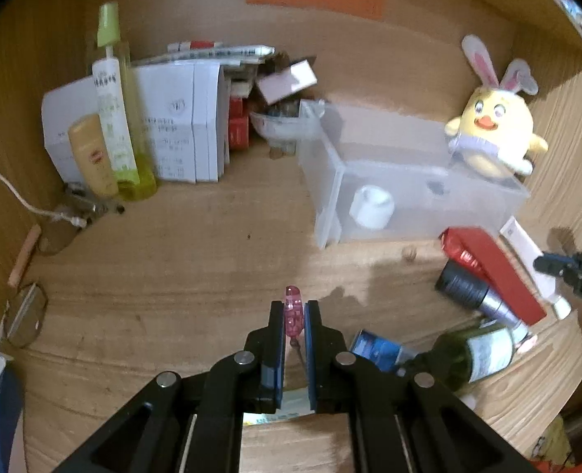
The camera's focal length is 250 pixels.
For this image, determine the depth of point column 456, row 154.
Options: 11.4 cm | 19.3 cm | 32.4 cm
32.4 cm
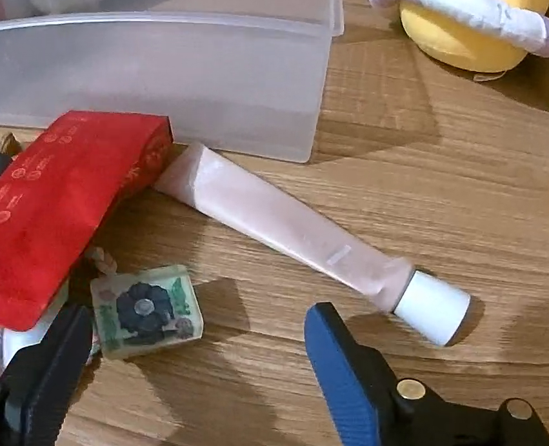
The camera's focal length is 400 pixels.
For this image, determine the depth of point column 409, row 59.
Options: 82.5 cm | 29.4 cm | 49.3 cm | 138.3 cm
29.4 cm
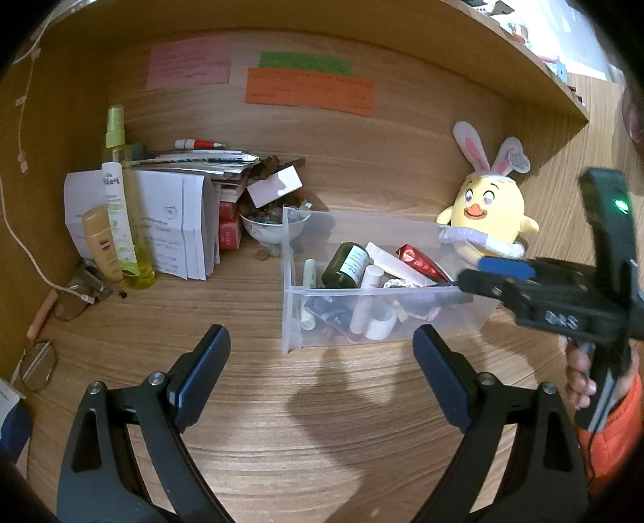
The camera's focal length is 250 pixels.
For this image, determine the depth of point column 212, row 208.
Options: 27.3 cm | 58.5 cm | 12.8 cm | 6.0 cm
27.3 cm
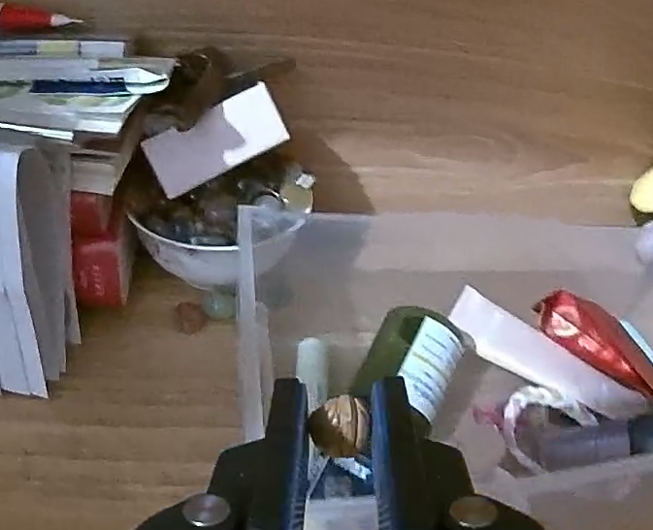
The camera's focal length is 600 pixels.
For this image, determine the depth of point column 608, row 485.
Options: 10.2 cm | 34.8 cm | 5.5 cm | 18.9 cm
18.9 cm
